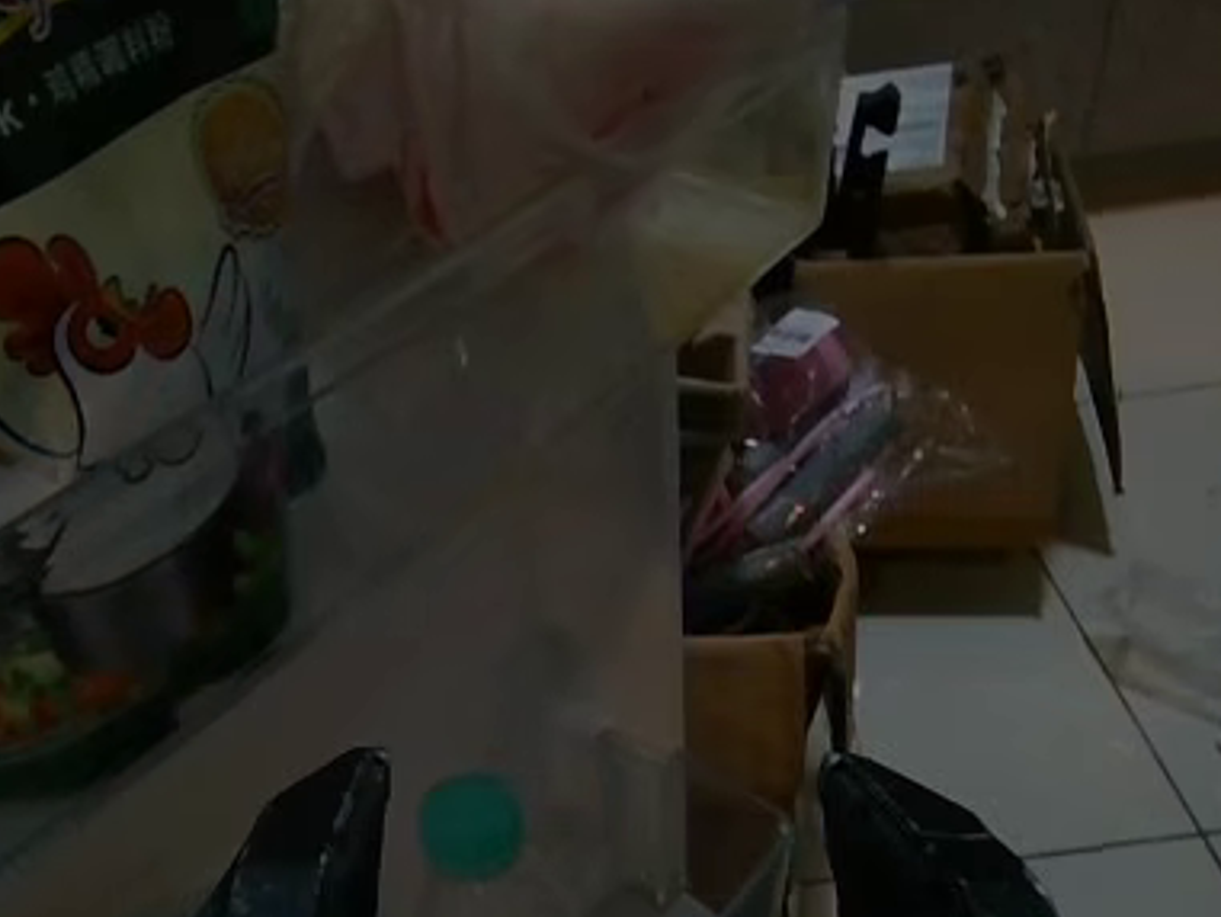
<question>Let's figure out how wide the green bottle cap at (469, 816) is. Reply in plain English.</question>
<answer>About 31 mm, judging by the image.</answer>
